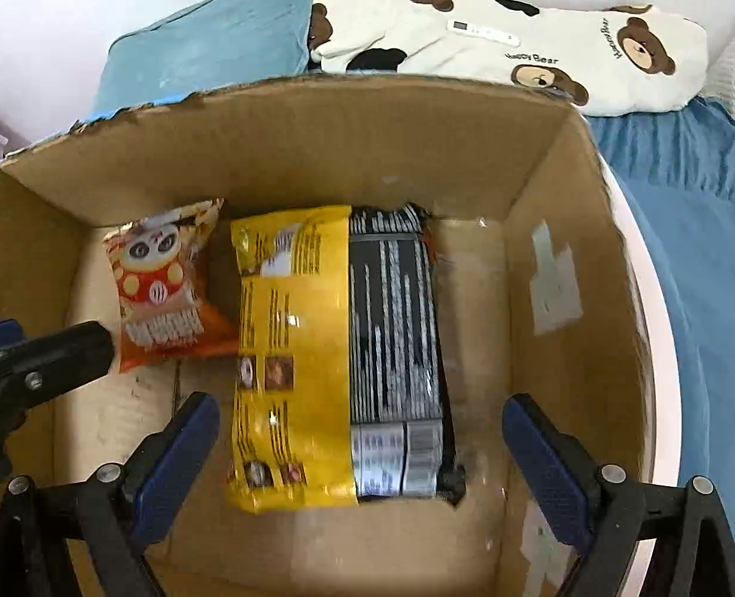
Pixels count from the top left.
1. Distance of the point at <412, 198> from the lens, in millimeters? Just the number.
192
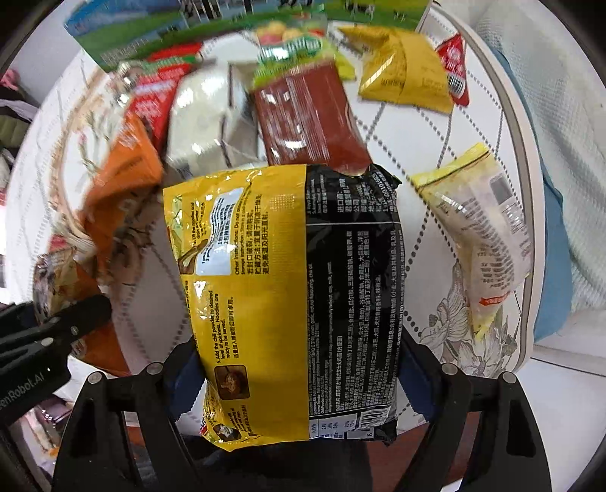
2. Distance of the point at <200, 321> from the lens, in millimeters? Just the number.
86
